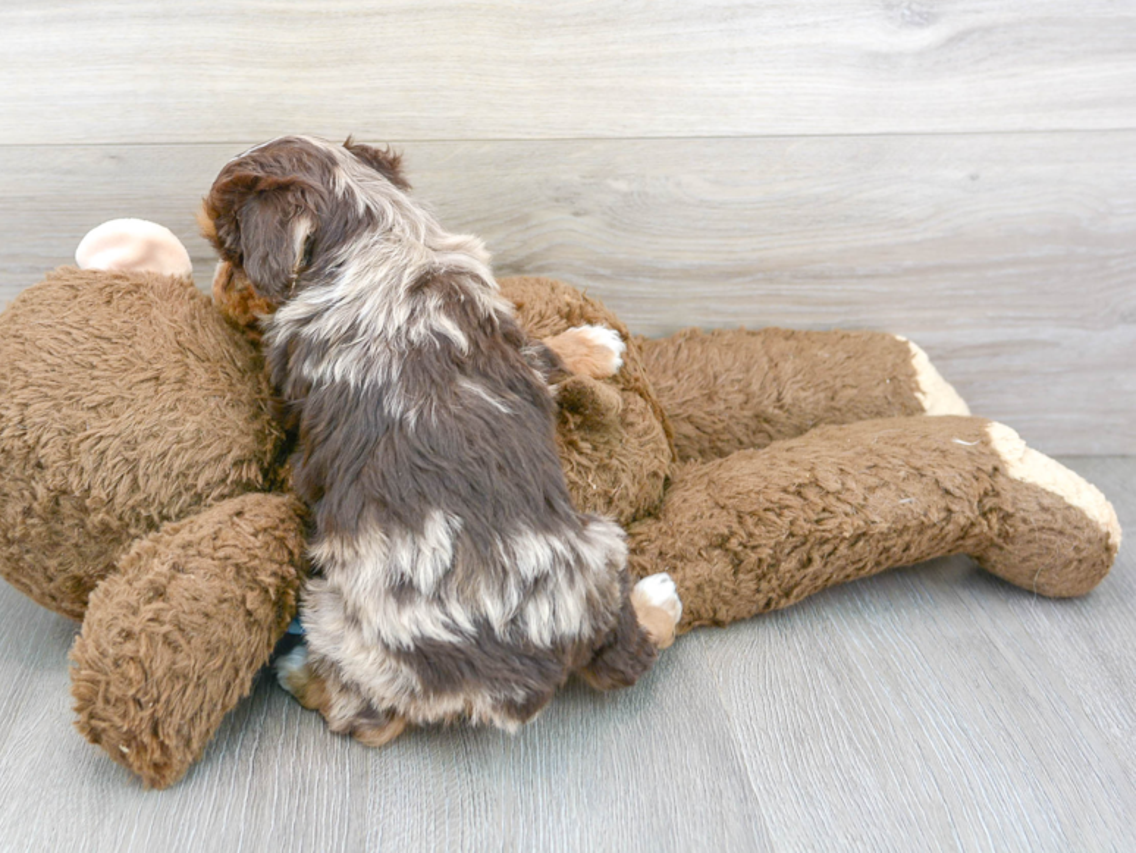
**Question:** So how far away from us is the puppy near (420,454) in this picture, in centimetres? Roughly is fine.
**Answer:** Maybe 60 centimetres.

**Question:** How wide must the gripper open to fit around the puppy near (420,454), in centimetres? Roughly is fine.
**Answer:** 15 centimetres, roughly.

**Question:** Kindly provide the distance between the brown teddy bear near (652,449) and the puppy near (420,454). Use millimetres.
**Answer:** Approximately 161 millimetres.

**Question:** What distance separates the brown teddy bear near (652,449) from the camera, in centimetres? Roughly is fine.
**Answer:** Close to 71 centimetres.

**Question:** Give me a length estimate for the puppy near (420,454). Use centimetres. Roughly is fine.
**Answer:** I make the puppy near (420,454) about 28 centimetres.

